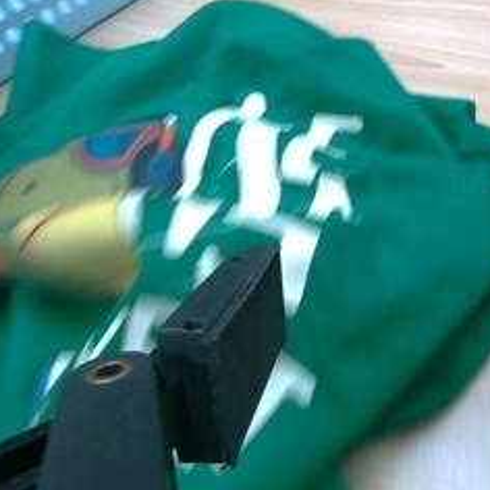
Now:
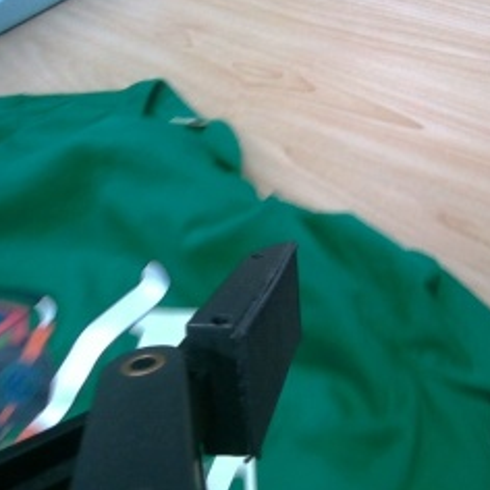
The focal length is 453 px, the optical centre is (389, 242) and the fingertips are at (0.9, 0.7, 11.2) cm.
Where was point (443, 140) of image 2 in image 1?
[463, 73]
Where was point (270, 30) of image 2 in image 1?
[298, 10]
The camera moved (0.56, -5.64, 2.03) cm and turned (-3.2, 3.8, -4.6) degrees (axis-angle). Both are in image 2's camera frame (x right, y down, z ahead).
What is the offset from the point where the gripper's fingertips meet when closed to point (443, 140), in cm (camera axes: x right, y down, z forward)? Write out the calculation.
Same point in image 1: (463, 73)
Lens distortion: small
With the camera's turn undone = (463, 73) rotated by (3.2, -3.8, 4.6) degrees = (448, 51)
Disparity in y = 51 − 140 = -89 px
Pixels from centre = 51 − 242 = -191 px
Depth = (focal length × move down − pixels from centre × move ahead) ÷ disparity = (453 × (-5.64) − (-191) × 2.03) ÷ (-89) = (-2554.92 − (-387.73)) ÷ (-89) = -2167.19 ÷ (-89) = 24.4 cm
Right of the camera = (x − centre x) × depth ÷ focal length = (443 − 389) × 24.4 ÷ 453 = 2.9 cm
Down from the camera = (y − centre y) × depth ÷ focal length = (140 − 242) × 24.4 ÷ 453 = -5.5 cm
Offset = (right, down, depth) − fingertips = (2.9, -5.5, 24.4) − (0.9, 0.7, 11.2) = (2.0, -6.2, 13.2) cm
If I closed now, would that point be between the fingertips? no
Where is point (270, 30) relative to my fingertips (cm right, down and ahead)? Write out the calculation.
Same point in image 1: (298, 10)
Lens distortion: small
With the camera's turn undone = (298, 10) rotated by (3.2, -3.8, 4.6) degrees = (284, -35)
Disparity in y = -35 − 30 = -65 px
Pixels from centre = -35 − 242 = -277 px
Depth = (focal length × move down − pixels from centre × move ahead) ÷ disparity = (453 × (-5.64) − (-277) × 2.03) ÷ (-65) = (-2554.92 − (-562.31)) ÷ (-65) = -1992.61 ÷ (-65) = 30.7 cm
Right of the camera ≈ -8.1 cm
Down from the camera ≈ -14.5 cm
Offset = (right, down, depth) − fingertips = (-8.1, -14.5, 30.7) − (0.9, 0.7, 11.2) = (-9.0, -15.2, 19.5) cm
If I closed now, would that point be between the fingertips? no
